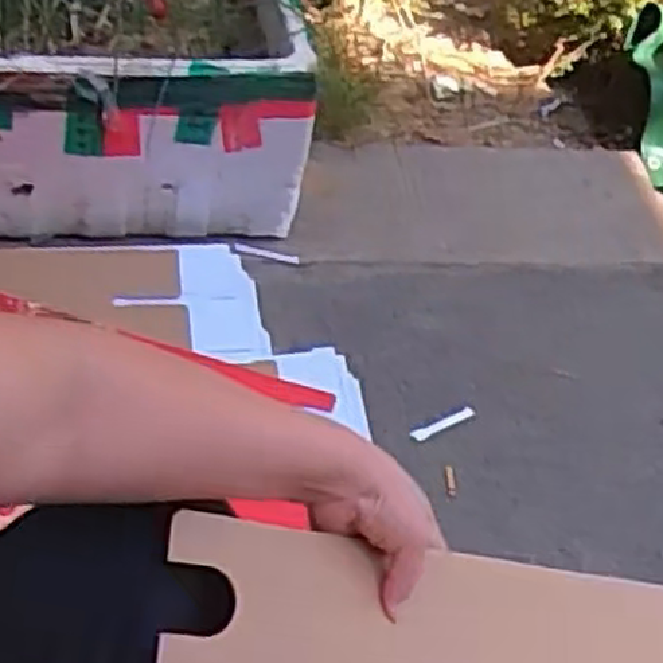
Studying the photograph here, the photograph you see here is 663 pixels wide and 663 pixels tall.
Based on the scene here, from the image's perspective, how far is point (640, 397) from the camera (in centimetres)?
141.2

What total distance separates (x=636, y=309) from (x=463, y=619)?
95.9cm

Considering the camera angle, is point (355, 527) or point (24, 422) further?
point (355, 527)

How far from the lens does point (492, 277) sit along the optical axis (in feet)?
5.247

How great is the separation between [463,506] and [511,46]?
122.4 cm

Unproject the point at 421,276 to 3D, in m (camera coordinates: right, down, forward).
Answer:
(0.138, -0.085, 1.574)

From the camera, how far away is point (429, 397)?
1.377 meters

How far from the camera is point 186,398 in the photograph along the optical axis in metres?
0.553

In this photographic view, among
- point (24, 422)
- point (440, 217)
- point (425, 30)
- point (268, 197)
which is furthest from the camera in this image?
point (425, 30)

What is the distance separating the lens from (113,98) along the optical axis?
1340 millimetres

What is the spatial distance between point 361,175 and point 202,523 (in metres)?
1.190

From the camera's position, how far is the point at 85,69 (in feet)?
4.288

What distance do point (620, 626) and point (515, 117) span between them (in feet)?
4.466

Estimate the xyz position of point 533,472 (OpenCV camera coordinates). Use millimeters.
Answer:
(254, 178, 1301)

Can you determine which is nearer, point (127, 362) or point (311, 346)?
point (127, 362)

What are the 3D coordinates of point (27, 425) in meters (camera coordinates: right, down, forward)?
(-0.141, 0.044, 0.472)

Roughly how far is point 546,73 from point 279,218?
795 mm

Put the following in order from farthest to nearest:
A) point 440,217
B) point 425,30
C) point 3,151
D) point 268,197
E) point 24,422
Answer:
point 425,30
point 440,217
point 268,197
point 3,151
point 24,422

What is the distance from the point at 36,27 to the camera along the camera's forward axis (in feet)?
5.081

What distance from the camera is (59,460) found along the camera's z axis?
0.499 meters

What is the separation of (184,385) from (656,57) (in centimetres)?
160.7

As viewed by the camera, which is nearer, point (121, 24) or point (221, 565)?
point (221, 565)

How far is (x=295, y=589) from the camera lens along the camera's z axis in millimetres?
631
